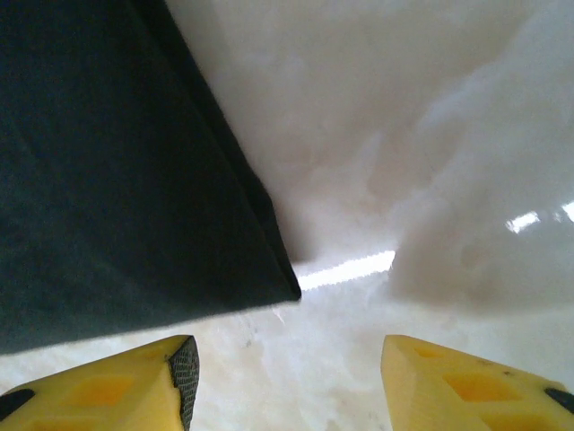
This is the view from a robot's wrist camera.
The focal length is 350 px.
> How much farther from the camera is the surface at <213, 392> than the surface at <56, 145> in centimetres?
about 5.0 centimeters
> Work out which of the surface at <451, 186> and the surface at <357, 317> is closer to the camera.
the surface at <451, 186>
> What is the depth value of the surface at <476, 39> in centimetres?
about 7.1 centimeters
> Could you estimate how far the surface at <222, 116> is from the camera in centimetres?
about 9.4 centimeters
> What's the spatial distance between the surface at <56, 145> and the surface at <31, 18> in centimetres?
about 3.3 centimeters
